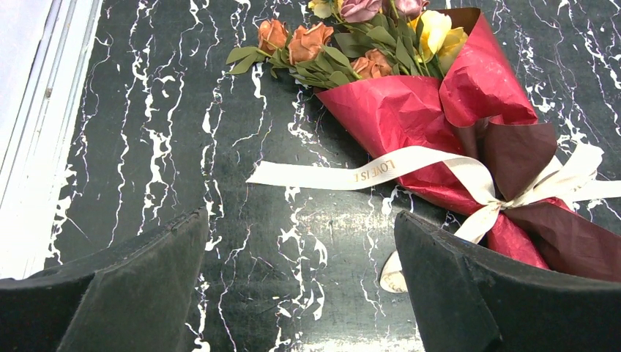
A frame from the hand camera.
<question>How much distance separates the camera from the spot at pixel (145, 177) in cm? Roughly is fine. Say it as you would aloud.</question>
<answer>thirty-four centimetres</answer>
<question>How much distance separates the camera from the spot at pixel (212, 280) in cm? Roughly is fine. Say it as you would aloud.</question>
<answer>thirty-two centimetres</answer>
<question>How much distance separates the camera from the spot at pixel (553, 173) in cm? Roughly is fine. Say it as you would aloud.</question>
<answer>twenty-nine centimetres</answer>
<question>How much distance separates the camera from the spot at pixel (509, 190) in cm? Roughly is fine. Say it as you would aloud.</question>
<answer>thirty centimetres</answer>
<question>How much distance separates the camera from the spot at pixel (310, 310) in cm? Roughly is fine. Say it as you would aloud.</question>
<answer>thirty-one centimetres</answer>
